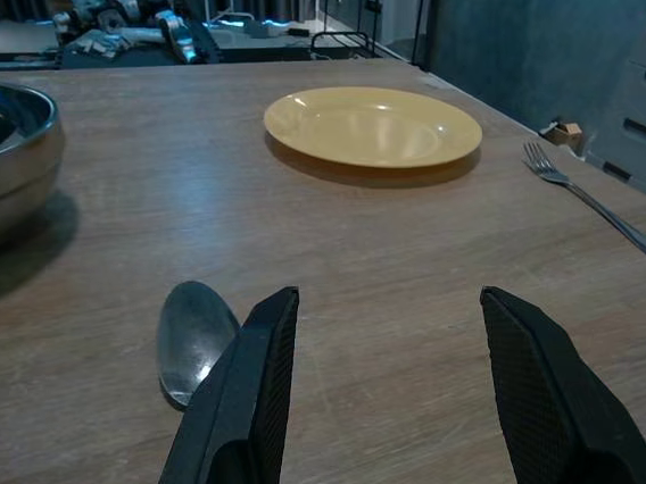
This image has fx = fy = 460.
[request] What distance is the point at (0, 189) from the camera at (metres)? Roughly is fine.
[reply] 0.23
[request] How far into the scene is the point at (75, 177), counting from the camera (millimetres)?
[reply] 336
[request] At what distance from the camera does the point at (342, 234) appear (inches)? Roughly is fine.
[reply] 12
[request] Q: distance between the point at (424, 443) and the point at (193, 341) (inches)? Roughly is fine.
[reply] 4
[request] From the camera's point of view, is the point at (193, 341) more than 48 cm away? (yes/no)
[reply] No.
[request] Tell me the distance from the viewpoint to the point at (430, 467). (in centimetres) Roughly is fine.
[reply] 17
